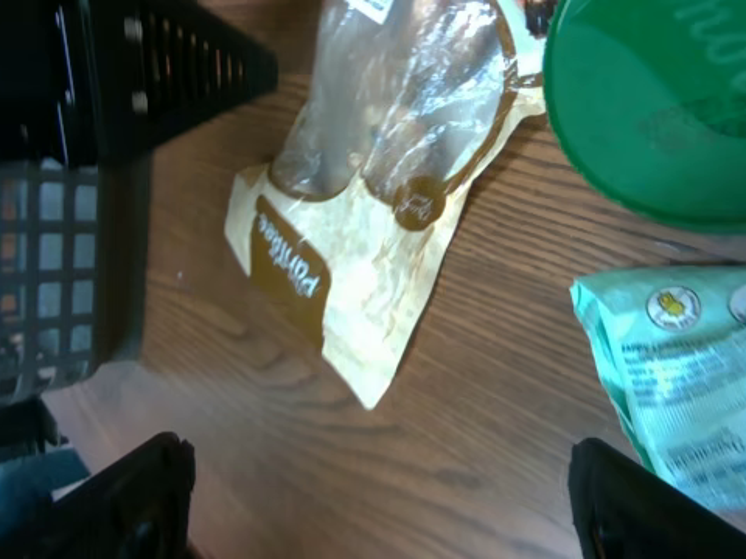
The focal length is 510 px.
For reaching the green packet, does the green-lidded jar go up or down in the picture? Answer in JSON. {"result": "down"}
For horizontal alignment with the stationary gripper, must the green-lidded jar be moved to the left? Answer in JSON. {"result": true}
